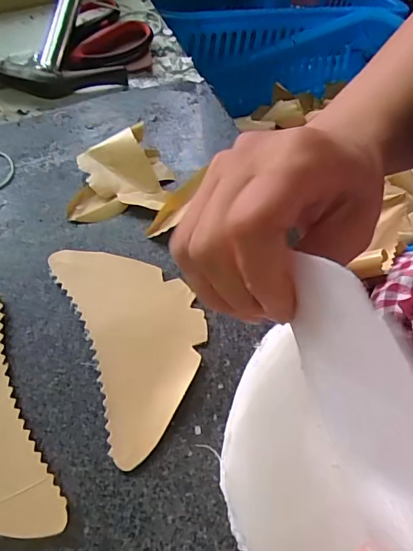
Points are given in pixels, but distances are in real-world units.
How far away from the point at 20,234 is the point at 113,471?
0.600 ft

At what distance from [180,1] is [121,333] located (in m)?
0.978

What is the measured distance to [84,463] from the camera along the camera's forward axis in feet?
0.795

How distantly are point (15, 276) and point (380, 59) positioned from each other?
0.926 feet

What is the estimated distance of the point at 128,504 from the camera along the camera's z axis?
0.232 meters

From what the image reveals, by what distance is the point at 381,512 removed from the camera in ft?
0.475

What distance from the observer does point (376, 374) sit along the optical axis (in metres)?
0.141

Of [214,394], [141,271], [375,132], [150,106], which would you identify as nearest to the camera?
[375,132]

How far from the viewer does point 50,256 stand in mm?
312

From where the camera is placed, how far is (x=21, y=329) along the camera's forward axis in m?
0.285

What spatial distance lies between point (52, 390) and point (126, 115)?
0.254 metres

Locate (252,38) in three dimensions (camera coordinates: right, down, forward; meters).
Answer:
(0.072, -0.369, 0.689)

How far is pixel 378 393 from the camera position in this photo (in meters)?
0.142

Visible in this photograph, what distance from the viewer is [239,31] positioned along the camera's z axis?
26.06 inches

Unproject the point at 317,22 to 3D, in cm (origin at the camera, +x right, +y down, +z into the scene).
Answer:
(17.2, -39.3, 68.6)

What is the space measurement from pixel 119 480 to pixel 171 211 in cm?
18.6

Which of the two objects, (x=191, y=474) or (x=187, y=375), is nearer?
(x=191, y=474)

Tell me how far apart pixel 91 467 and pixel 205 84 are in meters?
0.350

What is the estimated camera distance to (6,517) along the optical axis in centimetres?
22.2

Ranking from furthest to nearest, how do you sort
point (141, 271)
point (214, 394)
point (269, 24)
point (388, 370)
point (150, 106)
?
point (269, 24) > point (150, 106) > point (141, 271) > point (214, 394) > point (388, 370)

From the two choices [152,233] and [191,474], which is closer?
[191,474]

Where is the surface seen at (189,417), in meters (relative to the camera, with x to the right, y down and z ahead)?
(-0.010, 0.082, 0.256)

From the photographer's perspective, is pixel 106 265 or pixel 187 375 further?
pixel 106 265
